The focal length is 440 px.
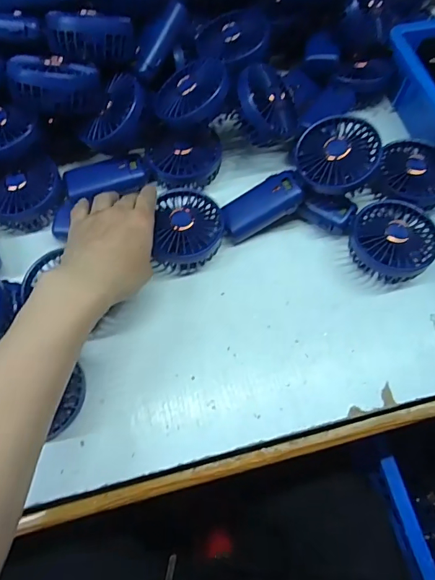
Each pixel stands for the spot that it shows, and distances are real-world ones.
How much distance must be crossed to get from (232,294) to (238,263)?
37mm

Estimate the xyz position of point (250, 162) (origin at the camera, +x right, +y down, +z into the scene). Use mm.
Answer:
(42, -160, 545)

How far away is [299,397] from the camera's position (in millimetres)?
435

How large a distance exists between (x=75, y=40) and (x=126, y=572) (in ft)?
2.01

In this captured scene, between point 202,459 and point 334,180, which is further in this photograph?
point 334,180

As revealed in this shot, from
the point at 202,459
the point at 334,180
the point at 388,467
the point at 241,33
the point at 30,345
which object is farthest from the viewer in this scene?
the point at 388,467

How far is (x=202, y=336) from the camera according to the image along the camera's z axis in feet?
1.49

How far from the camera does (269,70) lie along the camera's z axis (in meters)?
0.48

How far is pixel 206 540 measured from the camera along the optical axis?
2.151ft

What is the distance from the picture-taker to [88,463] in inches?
15.97

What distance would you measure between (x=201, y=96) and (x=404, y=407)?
14.59 inches

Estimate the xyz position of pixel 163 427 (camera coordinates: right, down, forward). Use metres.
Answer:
(-0.051, 0.129, 0.418)

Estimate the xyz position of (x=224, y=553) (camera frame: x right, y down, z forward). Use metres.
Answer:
(0.010, 0.364, 0.629)

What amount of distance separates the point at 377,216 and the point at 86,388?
0.35 m

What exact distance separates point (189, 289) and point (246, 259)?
0.238 ft

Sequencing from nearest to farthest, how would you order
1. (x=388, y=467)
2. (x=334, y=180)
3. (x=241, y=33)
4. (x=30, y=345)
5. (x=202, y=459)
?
(x=30, y=345), (x=202, y=459), (x=334, y=180), (x=241, y=33), (x=388, y=467)

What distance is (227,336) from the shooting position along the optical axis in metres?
0.45

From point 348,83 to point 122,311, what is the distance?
15.63 inches

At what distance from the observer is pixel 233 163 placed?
54.5cm

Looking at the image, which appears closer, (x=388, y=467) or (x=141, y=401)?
(x=141, y=401)

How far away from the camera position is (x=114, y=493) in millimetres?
420

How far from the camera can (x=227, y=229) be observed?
0.48 metres

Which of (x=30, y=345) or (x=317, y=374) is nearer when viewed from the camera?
(x=30, y=345)
